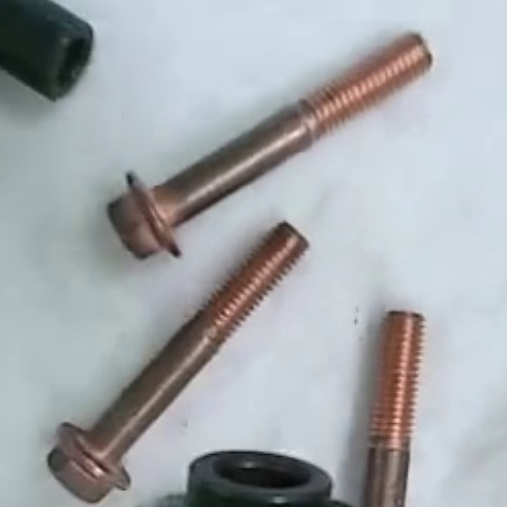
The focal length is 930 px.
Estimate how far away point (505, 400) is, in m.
0.198
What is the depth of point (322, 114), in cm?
18.8
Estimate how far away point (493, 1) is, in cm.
19.0
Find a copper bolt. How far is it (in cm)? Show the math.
Location: (145, 213)
Opposite edges: (117, 232), (395, 92)
Span in the image = sqrt((395 - 117)**2 + (232 - 92)**2) = 311 px
Real span ~ 6.4 cm
Depth = focal length * real span / span in the image = 930 * 6.4 / 311 = 19.1 cm
